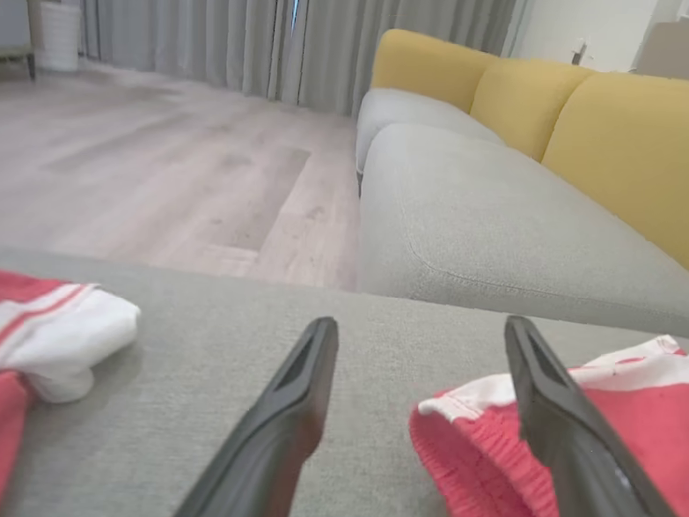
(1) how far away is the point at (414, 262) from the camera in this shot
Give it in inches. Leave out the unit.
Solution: 22.2
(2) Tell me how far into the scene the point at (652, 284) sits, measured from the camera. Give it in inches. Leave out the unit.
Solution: 22.4
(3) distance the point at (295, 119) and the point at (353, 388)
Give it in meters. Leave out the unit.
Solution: 2.877
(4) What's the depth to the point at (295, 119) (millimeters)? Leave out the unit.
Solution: 2941
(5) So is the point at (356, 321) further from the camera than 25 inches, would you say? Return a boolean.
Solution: false
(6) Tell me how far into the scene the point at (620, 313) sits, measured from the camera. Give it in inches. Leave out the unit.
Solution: 21.1
